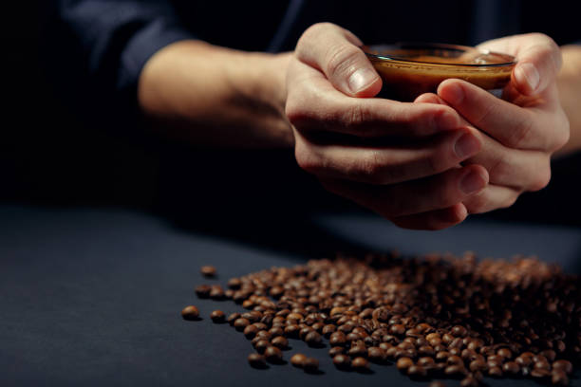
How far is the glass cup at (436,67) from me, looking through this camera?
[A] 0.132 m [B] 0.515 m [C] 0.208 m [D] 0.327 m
B
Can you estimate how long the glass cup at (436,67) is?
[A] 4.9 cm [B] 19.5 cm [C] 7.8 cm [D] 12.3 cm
C
